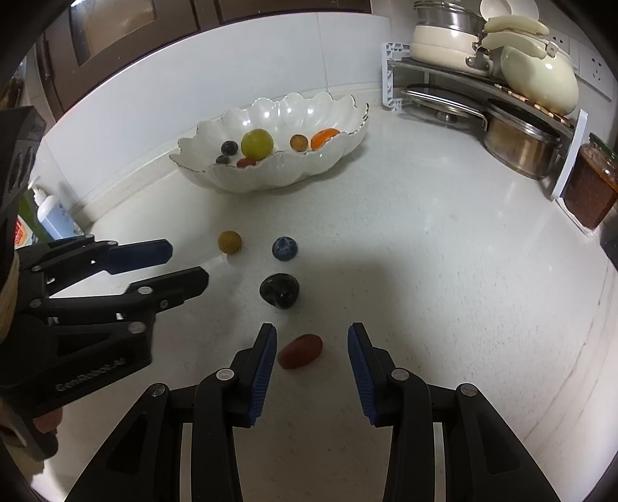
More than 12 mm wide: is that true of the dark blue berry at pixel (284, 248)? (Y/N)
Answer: Y.
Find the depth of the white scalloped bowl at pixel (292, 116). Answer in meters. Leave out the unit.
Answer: 0.368
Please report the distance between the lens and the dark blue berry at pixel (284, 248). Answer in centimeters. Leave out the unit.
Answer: 20.4
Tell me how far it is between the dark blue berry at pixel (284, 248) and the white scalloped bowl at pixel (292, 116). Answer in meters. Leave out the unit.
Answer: 0.303
